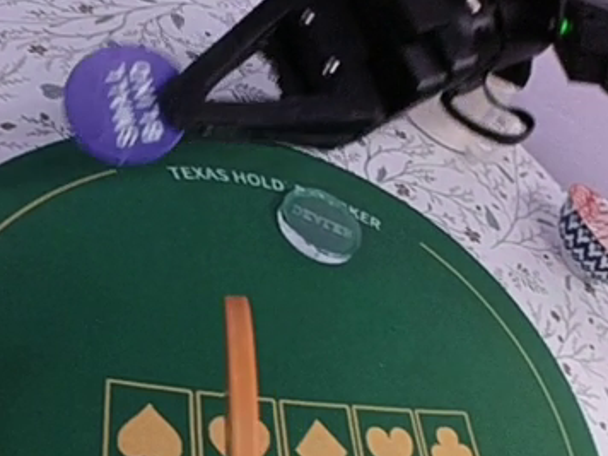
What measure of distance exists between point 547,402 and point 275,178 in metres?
0.261

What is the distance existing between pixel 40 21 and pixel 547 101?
0.626 m

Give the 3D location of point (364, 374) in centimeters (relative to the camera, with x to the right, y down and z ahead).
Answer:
(3.6, 8.6, 33.4)

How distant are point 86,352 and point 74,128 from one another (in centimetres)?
12.0

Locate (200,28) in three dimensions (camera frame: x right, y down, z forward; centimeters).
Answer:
(-9.6, -19.2, 52.8)

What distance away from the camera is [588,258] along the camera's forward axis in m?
0.512

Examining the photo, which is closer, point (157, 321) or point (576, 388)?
point (157, 321)

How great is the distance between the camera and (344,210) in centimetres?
41.5

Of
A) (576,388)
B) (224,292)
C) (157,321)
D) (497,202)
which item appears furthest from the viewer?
(497,202)

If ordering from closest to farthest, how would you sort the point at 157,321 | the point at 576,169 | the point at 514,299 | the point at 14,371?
the point at 14,371 < the point at 157,321 < the point at 514,299 < the point at 576,169

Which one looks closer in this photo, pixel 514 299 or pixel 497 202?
pixel 514 299

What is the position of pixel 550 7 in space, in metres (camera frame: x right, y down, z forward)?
(0.119, -0.104, 0.248)

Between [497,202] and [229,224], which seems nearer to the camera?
[229,224]

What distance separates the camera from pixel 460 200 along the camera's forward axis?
1.739 feet

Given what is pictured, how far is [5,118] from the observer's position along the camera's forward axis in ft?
1.107

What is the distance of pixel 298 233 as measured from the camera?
37.8 cm

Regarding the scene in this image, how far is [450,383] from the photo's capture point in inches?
14.21

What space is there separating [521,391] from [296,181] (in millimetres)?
225

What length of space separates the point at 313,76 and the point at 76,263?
0.530ft

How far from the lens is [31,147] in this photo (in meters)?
0.331

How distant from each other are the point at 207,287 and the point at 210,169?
0.327 feet

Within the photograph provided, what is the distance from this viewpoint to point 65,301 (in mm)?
272

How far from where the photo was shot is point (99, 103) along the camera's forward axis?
7.62 inches
